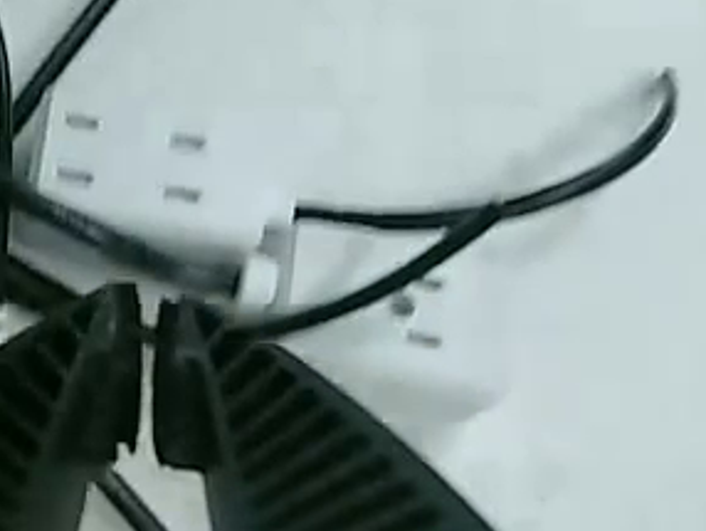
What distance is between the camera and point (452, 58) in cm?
28.5

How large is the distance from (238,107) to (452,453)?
90 millimetres

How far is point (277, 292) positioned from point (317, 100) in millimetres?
64

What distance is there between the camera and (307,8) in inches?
10.97

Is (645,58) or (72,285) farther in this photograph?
(645,58)

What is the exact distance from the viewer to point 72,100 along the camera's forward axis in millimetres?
226

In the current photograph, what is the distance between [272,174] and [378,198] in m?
0.029

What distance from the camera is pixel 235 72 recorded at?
10.40 inches

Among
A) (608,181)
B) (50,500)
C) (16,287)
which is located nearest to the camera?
(50,500)

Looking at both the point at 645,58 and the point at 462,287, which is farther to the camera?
the point at 645,58

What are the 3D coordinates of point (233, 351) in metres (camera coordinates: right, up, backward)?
(-0.013, -0.009, -0.121)

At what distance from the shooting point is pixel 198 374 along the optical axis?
11.7 cm

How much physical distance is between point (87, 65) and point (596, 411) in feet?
0.445

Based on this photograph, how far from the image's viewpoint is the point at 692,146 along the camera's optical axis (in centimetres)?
29.5

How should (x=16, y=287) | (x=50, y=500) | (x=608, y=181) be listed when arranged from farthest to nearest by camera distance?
(x=608, y=181), (x=16, y=287), (x=50, y=500)

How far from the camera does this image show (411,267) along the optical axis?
0.746ft

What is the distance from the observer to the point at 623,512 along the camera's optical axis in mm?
248

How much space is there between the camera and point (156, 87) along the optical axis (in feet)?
0.838

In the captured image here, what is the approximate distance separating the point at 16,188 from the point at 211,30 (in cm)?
7.7

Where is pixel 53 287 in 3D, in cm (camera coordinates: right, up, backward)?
(-6.0, -0.5, -22.2)

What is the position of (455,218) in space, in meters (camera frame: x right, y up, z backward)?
(0.022, 0.010, -0.247)

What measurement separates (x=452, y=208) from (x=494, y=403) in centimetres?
5.4

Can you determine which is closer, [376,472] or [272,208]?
[376,472]
